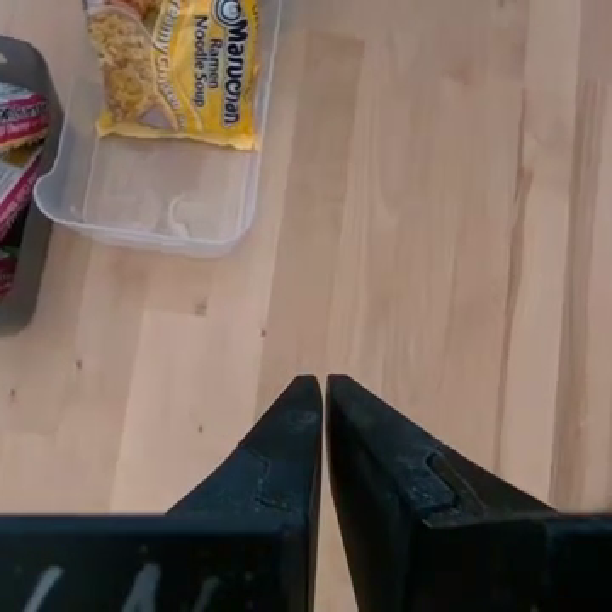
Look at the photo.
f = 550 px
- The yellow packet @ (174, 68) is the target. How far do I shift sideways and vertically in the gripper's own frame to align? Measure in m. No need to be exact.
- left by 0.08 m / up by 0.08 m
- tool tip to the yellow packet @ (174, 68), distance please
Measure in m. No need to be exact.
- around 0.32 m
